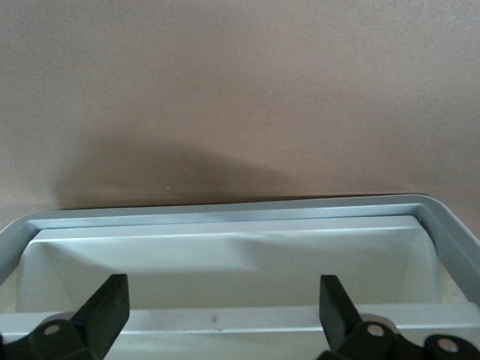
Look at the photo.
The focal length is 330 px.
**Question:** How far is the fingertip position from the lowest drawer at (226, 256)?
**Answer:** About 1.8in.

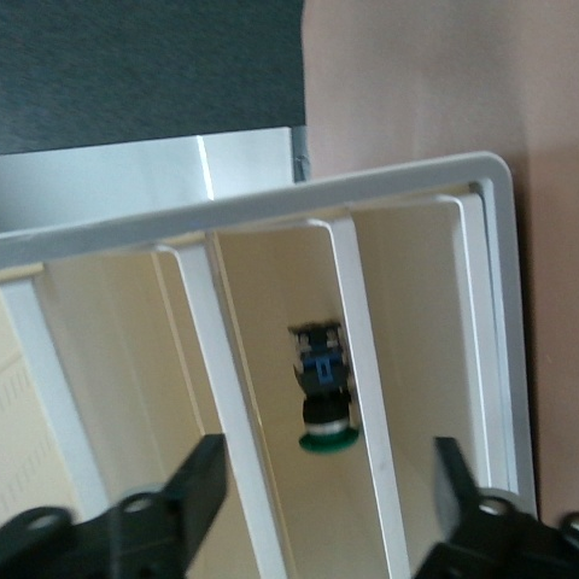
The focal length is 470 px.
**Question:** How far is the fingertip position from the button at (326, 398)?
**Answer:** About 4.4in.

